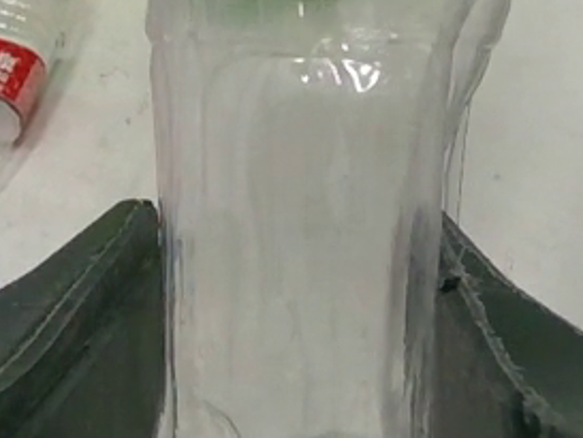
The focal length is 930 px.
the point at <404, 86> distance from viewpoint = 10.4 centimetres
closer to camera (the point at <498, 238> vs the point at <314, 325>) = the point at <314, 325>
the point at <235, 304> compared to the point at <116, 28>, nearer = the point at <235, 304>
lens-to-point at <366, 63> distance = 10.2 centimetres
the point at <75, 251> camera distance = 11.9 centimetres
